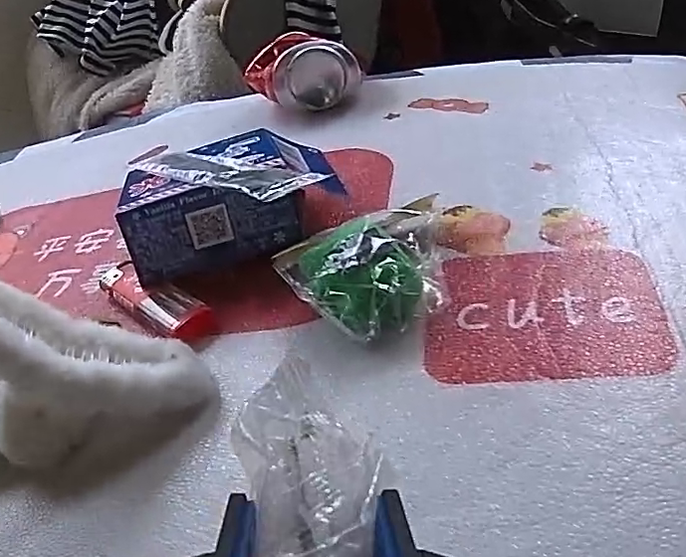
When you look at this picture and think about how far things are from the camera, which would you say is nearer, pixel (253,152) or pixel (372,397)?
Pixel (372,397)
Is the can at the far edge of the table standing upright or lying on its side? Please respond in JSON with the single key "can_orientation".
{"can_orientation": "lying on its side"}
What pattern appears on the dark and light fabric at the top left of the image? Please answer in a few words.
Black and white stripes
How far away from the viewer does pixel (409,482) sit?
17.6 cm
Quick one: the red lighter near (158,308) or pixel (528,105), which is farther out from the camera?
Pixel (528,105)
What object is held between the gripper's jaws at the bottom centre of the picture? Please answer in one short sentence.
It is a crumpled piece of clear plastic packaging.
Tell me the distance from the viewpoint to pixel (203,300).
28.1 cm
